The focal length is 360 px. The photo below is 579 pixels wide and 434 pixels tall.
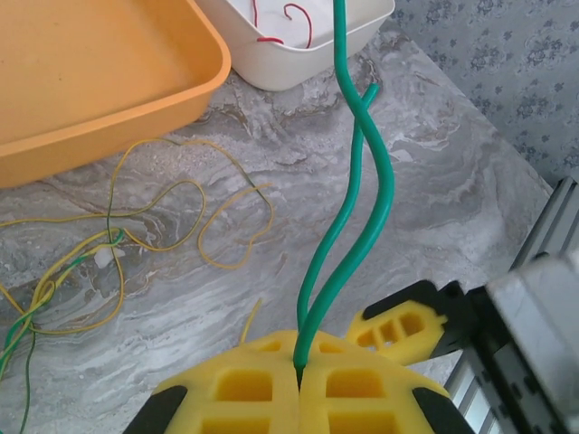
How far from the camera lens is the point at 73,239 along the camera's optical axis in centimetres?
27.8

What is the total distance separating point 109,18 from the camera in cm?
37.1

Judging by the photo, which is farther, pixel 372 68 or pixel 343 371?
pixel 372 68

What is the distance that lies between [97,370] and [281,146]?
27.0 centimetres

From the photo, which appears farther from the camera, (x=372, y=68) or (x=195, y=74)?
(x=372, y=68)

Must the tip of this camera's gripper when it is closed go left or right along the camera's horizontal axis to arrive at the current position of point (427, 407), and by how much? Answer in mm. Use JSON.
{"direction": "right", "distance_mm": 21}

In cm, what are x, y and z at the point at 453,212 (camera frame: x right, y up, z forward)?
(20.7, 0.7, 45.9)

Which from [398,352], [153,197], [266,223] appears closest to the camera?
[398,352]

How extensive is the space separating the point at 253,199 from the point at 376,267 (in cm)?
14.8

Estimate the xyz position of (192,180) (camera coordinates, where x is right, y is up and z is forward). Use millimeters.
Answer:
(-97, 35, 338)

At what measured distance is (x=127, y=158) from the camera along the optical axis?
32.2 centimetres

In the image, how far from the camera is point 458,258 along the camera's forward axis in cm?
42.7

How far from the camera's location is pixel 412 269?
15.49 inches

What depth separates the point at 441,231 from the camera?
0.43 meters

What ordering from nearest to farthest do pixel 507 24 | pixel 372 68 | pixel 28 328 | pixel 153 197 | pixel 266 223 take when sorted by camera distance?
pixel 28 328
pixel 153 197
pixel 266 223
pixel 372 68
pixel 507 24

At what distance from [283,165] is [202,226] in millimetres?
115

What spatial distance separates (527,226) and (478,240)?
114 millimetres

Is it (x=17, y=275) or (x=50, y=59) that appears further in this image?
(x=50, y=59)

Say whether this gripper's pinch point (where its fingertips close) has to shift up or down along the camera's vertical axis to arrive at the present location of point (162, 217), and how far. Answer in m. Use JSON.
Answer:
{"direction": "up", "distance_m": 0.035}

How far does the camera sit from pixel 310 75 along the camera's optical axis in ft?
1.43

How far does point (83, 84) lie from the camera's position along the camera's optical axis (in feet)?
1.08

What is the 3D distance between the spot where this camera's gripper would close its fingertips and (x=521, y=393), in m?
0.11

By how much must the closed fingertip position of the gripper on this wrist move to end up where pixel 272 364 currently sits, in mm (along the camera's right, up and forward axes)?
(-6, 5, -21)

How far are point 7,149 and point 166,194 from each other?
0.404ft

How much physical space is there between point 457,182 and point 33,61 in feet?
1.64

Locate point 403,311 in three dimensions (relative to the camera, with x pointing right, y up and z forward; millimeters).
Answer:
(51, -44, 167)

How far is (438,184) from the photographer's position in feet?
1.54
